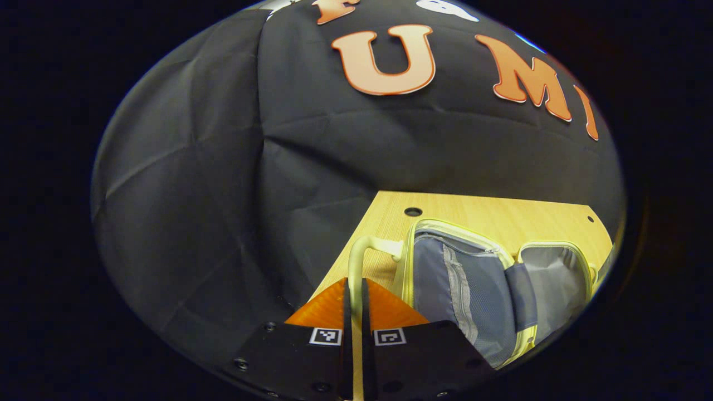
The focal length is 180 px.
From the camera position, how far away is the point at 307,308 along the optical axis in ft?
0.304

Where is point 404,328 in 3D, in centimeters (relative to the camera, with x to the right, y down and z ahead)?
(2.4, 7.0, 6.6)

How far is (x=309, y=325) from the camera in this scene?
74 mm

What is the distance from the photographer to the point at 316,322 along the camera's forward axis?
7.8 centimetres

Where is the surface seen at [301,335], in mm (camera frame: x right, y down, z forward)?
(-26, 71, 60)

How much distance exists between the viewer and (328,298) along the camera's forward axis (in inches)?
4.19

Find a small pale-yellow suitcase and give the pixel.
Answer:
[462,278]

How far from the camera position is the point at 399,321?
3.08 inches

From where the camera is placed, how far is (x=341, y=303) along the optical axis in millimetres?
102

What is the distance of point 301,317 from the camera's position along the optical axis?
0.267ft

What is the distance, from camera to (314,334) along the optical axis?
6.2cm
